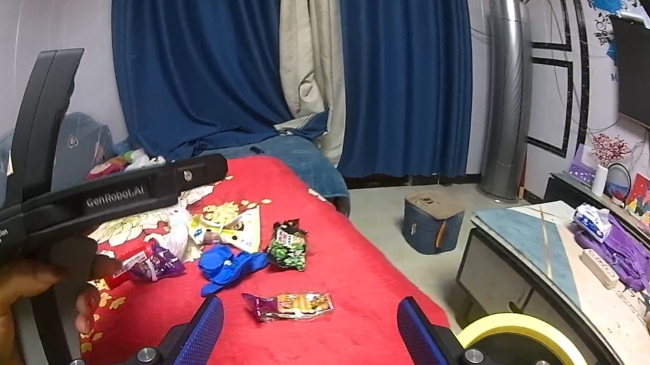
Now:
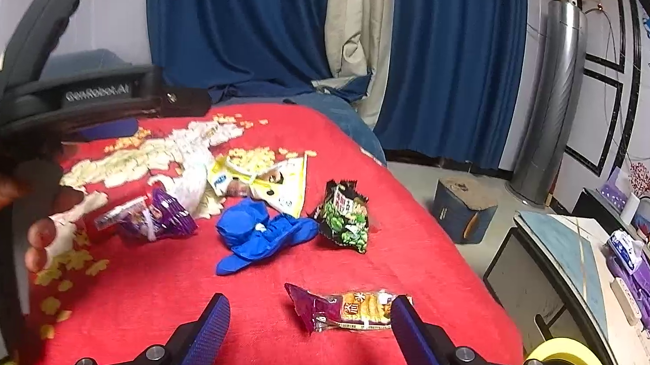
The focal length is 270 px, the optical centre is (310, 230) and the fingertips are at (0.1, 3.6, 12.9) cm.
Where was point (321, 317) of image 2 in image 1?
[266, 312]
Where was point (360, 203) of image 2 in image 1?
[299, 236]
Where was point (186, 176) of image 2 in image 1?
[173, 232]
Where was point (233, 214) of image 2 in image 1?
[208, 256]
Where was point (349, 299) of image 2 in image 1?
[283, 298]
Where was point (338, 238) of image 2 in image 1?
[282, 263]
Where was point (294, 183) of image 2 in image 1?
[251, 228]
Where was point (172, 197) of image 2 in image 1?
[165, 249]
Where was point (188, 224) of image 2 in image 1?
[179, 266]
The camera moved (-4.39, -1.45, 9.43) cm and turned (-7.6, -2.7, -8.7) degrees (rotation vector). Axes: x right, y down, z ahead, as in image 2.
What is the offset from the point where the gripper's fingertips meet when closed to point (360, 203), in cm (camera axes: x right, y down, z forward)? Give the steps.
Match in image 1: (299, 236)
Lens distortion: small
Corrected for the turn = (299, 236) rotated by (7.6, 2.7, 8.7) degrees = (314, 199)
Parallax in x = 314 - 360 = -46 px
Pixels from centre = 314 - 310 = 4 px
Depth = (focal length × move right - pixels from centre × move ahead) / parallax = (270 × (-4.39) - 4 × 9.43) / (-46) = (-1185.3 - 37.72) / (-46) = -1223.02 / (-46) = 26.6 cm
Right of the camera = (x - centre x) × depth / focal length = (360 - 310) × 26.6 / 270 = 4.9 cm
Down from the camera = (y - centre y) × depth / focal length = (203 - 230) × 26.6 / 270 = -2.7 cm
Offset = (right, down, depth) - fingertips = (4.9, -2.7, 26.6) - (0.1, 3.6, 12.9) = (4.8, -6.3, 13.7) cm
Would the fingertips close on that exact spot? no
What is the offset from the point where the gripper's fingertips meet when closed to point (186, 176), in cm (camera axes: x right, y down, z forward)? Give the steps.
Match in image 1: (173, 232)
Lens distortion: too large to triangulate
Estimated depth ≈ 24.3 cm
Right of the camera ≈ -12.3 cm
Down from the camera ≈ -5.4 cm
Offset = (right, down, depth) - fingertips = (-12.3, -5.4, 24.3) - (0.1, 3.6, 12.9) = (-12.4, -9.0, 11.4) cm
Would the fingertips close on that exact spot? no
